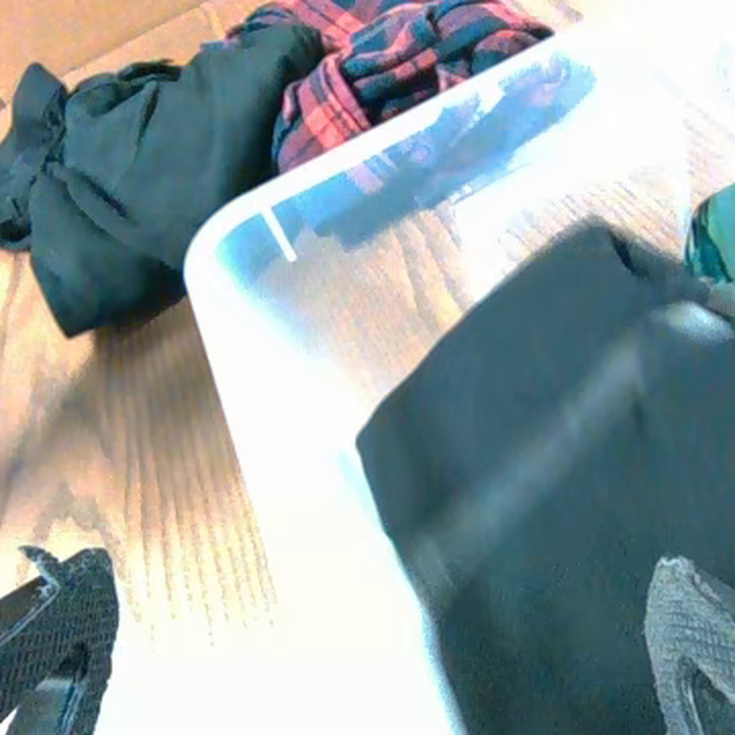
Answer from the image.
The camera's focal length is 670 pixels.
the dark cloth seen at (599, 439) lateral offset relative to the gripper:
5.1 centimeters to the right
forward reach from the gripper tips to the dark cloth seen at (599, 439):
6.4 centimeters
